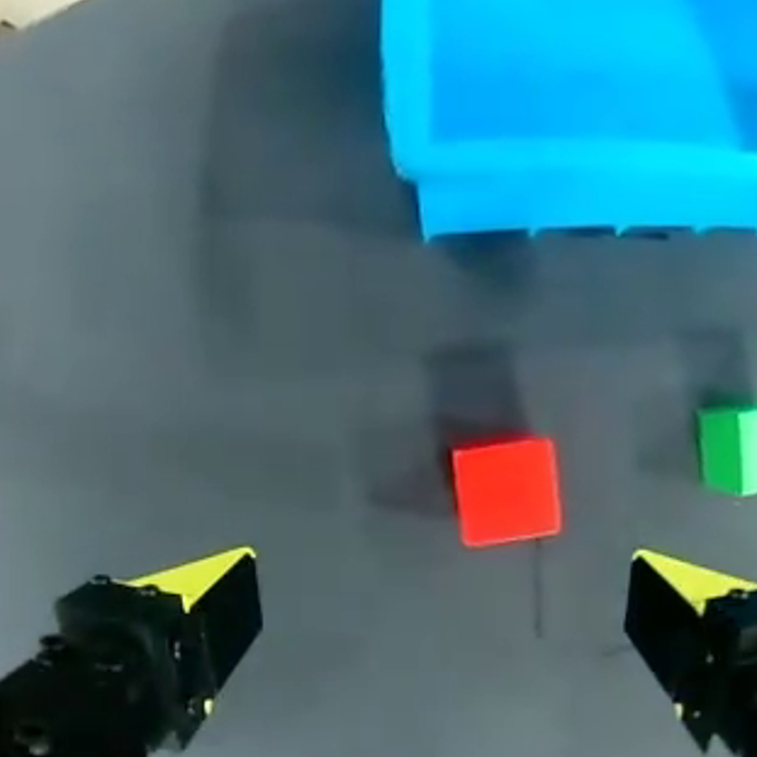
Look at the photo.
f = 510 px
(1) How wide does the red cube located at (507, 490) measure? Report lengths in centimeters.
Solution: Just about 3.1cm.
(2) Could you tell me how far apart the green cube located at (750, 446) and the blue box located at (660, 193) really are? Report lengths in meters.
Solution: The distance is about 0.087m.
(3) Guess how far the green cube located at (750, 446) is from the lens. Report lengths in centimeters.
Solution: 14.7cm or so.
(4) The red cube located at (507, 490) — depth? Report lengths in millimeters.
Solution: Somewhere near 146mm.
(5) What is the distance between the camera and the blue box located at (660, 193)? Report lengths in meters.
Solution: 0.136m or so.
